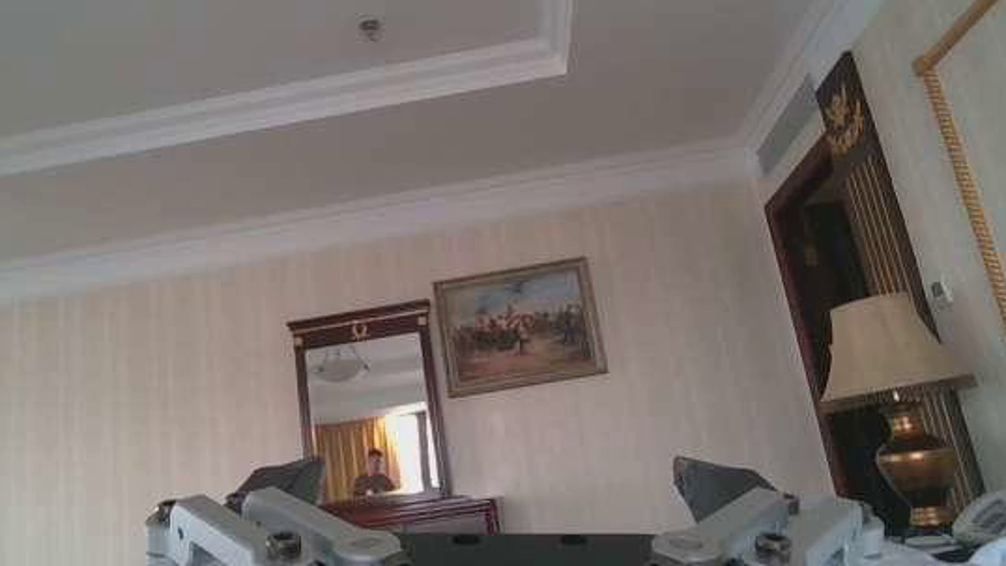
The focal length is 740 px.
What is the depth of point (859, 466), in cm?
312.0
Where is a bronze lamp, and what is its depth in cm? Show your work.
Pixel: (889, 361)
Opposite edges: (835, 309), (955, 469)
Size in pixels = sqrt((955 - 835)**2 + (469 - 309)**2) = 200 px
True size ~ 55.6 cm
Distance = focal length * true size / size in pixels = 740 * 55.6 / 200 = 205.7 cm
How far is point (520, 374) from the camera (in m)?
3.546
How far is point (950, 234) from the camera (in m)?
2.163
